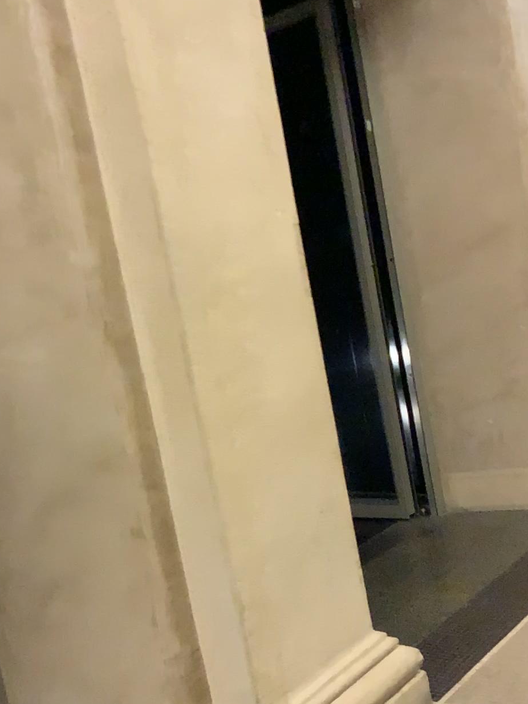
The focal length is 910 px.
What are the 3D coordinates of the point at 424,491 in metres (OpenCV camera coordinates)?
(0.80, 0.70, 4.60)

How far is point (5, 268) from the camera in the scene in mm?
2300

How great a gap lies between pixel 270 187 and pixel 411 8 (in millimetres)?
2087

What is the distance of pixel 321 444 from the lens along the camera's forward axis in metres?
2.55

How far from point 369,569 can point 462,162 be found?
1874 millimetres

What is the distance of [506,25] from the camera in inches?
162

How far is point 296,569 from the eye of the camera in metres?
2.44

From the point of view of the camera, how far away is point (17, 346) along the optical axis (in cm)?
233

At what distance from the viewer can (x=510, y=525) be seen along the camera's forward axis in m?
4.13

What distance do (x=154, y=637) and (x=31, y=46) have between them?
1496mm

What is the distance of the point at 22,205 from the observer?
2249mm

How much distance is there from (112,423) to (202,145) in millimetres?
736

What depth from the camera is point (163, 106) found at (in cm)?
222

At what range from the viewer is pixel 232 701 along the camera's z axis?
234 centimetres

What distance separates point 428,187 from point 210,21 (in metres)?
2.13

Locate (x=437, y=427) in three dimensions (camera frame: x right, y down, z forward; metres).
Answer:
(0.84, 0.37, 4.50)

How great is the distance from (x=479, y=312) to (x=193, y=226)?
2372 mm

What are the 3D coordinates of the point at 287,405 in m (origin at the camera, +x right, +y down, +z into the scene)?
(0.06, 0.15, 2.47)
